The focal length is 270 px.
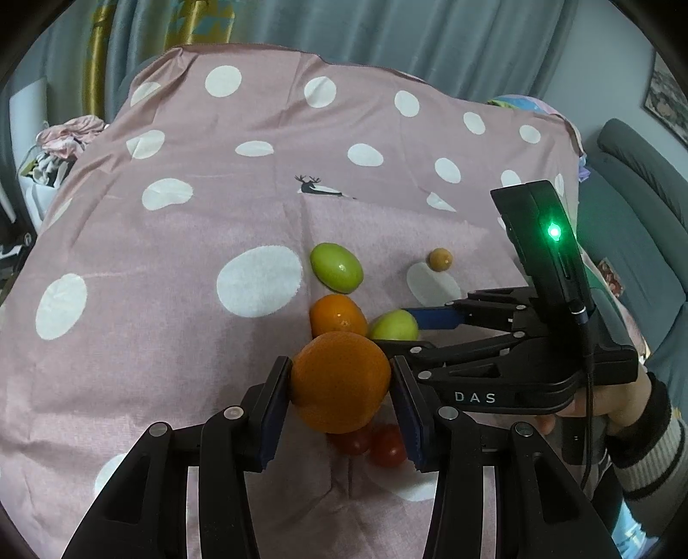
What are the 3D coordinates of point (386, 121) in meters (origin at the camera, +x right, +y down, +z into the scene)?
(0.095, -0.361, 0.468)

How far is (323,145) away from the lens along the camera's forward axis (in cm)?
44.2

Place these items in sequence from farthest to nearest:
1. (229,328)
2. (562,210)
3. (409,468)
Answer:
1. (229,328)
2. (409,468)
3. (562,210)

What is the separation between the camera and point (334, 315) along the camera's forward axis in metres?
0.174

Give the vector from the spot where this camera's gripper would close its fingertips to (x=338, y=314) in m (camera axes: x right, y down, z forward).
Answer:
(-0.002, -0.021, 0.044)

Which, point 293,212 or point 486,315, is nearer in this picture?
point 486,315

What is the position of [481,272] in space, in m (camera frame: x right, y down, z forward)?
(0.176, -0.026, 0.300)

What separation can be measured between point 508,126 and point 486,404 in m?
0.777

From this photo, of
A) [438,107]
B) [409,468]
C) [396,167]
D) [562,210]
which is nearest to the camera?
[562,210]

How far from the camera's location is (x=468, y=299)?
20.5 cm

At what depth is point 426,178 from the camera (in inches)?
18.56

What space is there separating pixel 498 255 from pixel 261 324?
31.2cm

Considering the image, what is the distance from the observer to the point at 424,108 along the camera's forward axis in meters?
0.483

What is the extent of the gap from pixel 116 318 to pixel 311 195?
0.748 feet

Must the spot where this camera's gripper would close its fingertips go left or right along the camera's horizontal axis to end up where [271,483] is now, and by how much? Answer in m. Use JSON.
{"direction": "left", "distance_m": 0.037}

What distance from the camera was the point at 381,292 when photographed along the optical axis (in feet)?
0.830

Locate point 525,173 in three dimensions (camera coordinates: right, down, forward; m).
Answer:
(0.489, -0.321, 0.528)

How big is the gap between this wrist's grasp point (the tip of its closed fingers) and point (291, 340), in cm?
4.7

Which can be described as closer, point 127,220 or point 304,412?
point 304,412

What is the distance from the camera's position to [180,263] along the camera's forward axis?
200 millimetres

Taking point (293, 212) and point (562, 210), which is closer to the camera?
point (562, 210)

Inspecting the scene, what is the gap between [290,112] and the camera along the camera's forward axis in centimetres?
41.0

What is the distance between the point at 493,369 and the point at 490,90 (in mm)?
1405

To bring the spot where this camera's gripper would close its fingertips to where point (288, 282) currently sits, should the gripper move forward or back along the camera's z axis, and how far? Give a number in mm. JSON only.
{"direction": "forward", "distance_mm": 62}

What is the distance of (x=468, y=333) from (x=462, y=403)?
149mm

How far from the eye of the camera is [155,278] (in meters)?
0.184

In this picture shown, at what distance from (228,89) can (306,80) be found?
0.149 m
